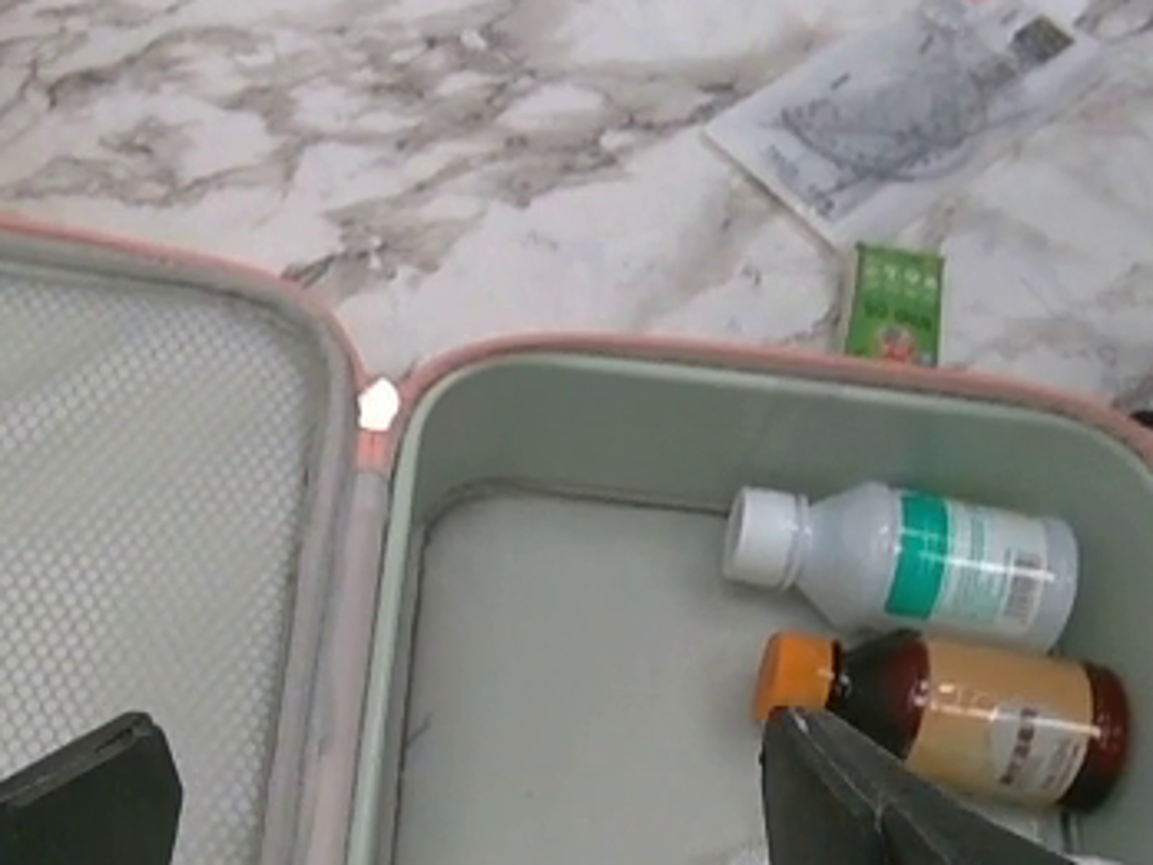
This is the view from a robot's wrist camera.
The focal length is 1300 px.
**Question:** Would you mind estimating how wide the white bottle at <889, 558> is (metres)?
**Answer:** Around 0.039m across.

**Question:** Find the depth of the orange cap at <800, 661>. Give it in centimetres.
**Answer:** The camera is 36.9cm from the orange cap at <800, 661>.

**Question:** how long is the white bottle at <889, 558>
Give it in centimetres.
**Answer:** It's about 10.2cm long.

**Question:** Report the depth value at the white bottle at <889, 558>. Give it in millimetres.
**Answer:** 378mm, roughly.

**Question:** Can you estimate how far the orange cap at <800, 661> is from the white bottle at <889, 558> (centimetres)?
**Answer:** Somewhere around 4.1cm.

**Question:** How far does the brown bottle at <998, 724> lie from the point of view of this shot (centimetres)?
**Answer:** Looks like 35.9cm.

